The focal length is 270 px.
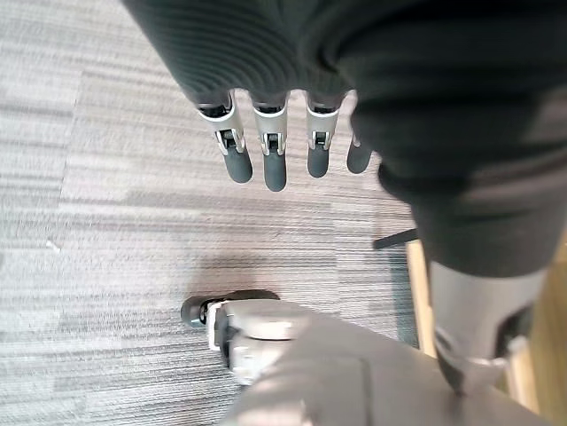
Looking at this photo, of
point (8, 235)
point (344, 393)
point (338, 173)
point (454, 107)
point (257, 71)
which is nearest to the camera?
point (454, 107)

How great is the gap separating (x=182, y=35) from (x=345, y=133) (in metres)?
0.671

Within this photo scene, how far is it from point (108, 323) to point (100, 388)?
102 millimetres

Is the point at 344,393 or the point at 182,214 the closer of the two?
the point at 344,393

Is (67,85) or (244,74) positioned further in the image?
(67,85)

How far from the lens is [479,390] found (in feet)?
0.273

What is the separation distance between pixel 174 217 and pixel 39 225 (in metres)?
0.214

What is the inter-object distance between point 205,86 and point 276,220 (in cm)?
49.8

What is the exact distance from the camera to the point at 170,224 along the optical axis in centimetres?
51.6

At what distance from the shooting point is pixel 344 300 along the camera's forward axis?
1.922 ft

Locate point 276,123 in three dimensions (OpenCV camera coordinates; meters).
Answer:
(-0.008, -0.052, 0.143)

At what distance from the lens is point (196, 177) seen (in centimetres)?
54.9

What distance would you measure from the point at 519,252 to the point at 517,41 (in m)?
0.037

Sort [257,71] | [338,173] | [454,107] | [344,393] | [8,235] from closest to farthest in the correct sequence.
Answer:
[454,107], [257,71], [344,393], [8,235], [338,173]

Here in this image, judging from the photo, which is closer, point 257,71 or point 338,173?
point 257,71

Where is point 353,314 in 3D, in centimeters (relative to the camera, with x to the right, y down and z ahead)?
(13.6, 20.6, 58.5)

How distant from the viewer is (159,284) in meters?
0.492

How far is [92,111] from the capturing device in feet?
1.691

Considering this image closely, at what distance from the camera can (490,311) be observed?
6.2cm

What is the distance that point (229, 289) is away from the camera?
52.4cm

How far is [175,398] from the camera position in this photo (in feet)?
1.537

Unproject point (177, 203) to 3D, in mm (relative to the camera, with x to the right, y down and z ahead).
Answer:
(-225, -34, 529)

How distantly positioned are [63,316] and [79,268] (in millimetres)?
79
